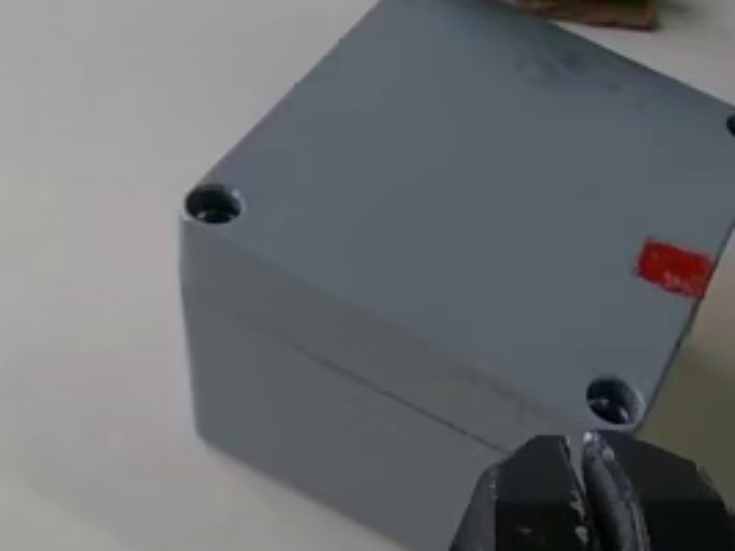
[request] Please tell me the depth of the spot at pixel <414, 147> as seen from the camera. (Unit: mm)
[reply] 170 millimeters
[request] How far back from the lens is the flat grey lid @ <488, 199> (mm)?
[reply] 165 millimeters
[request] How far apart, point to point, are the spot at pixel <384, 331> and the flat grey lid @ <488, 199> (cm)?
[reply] 2.9 centimeters
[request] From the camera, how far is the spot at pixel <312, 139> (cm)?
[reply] 16.9 centimeters
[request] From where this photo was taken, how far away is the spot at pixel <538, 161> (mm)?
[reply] 171 millimeters
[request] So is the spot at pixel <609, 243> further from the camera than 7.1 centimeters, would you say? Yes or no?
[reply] Yes
